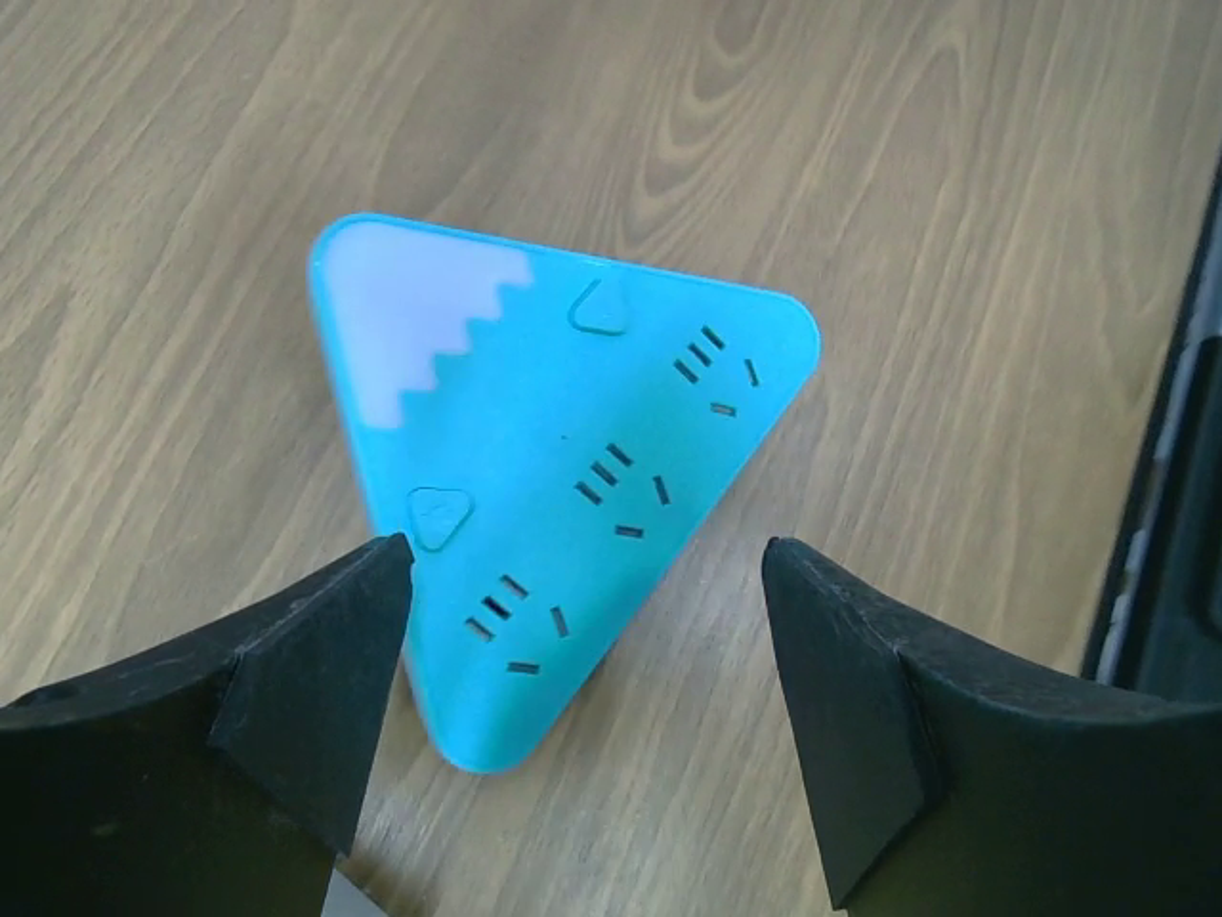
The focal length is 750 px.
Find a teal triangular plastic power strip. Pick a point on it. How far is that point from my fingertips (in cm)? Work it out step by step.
Where the fingertips would meet: at (587, 550), depth ≈ 14.9 cm
Teal triangular plastic power strip: at (554, 440), depth ≈ 18.2 cm
Ahead = object depth - fingertip depth = 18.2 - 14.9 = 3.3 cm
Right of the fingertips ≈ -0.9 cm
Down from the fingertips ≈ -2.3 cm
Total distance = √(ahead² + right² + down²) = √(3.3² + (-0.9)² + (-2.3)²) = 4.1 cm
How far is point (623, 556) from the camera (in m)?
0.186
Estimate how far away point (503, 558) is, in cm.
17.6
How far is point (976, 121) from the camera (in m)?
0.274
